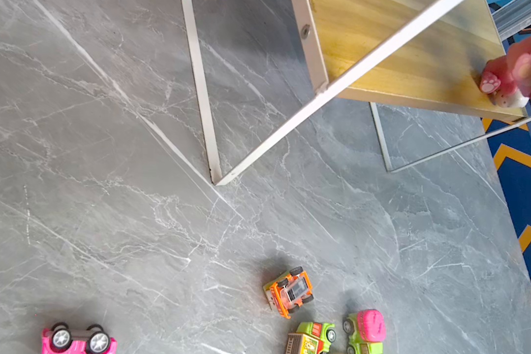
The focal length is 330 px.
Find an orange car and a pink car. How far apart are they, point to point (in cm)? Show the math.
Orange car: at (288, 292), depth ~ 30.1 cm
Pink car: at (81, 351), depth ~ 21.3 cm
Offset in the image plane ~ 14.6 cm
Depth offset = 30.1 - 21.3 = 8.8 cm
Total distance = sqrt(offset in the image plane**2 + depth offset**2) = sqrt(14.6**2 + 8.8**2) = 17.0 cm
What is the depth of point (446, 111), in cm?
27.2
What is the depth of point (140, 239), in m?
0.276
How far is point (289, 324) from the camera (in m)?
0.329
